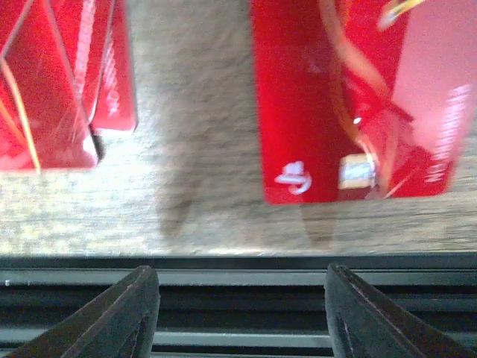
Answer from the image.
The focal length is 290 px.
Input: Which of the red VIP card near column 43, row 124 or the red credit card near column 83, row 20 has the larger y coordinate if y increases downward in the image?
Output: The red VIP card
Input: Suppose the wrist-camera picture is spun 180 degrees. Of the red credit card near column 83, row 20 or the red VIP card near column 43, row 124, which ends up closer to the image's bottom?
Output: The red credit card
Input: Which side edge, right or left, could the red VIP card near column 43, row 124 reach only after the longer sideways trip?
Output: Right
